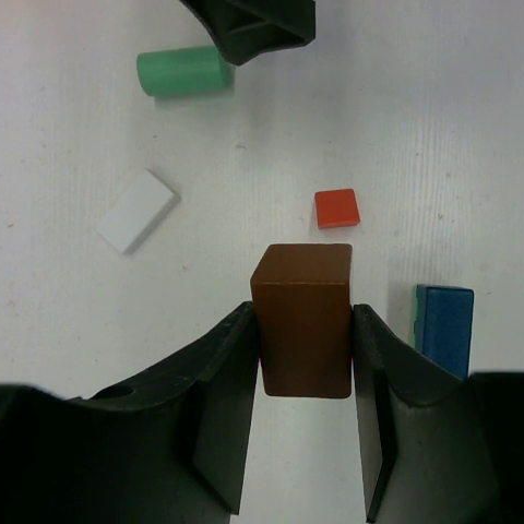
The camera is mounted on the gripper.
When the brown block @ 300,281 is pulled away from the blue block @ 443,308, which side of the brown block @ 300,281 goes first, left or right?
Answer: Left.
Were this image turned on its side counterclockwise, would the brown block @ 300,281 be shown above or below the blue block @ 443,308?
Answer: Below.
